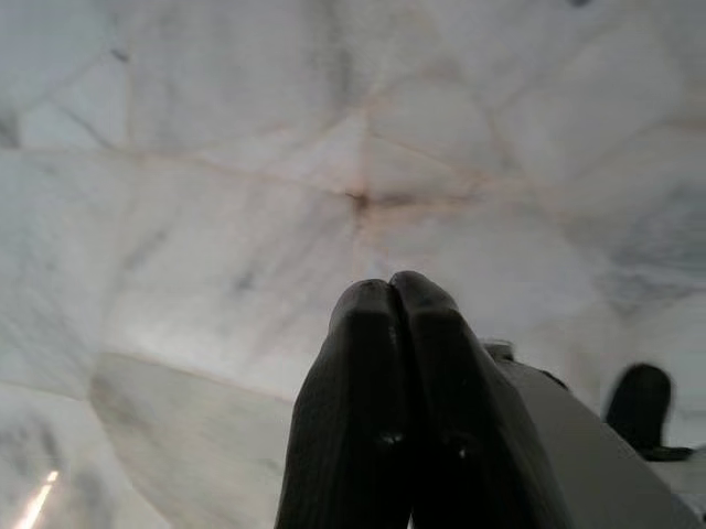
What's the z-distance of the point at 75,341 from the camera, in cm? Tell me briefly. Looks like 72.9 cm.
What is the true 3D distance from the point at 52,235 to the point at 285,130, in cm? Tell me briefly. Roughly 46.6 cm.
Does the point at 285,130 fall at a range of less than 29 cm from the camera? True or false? False.
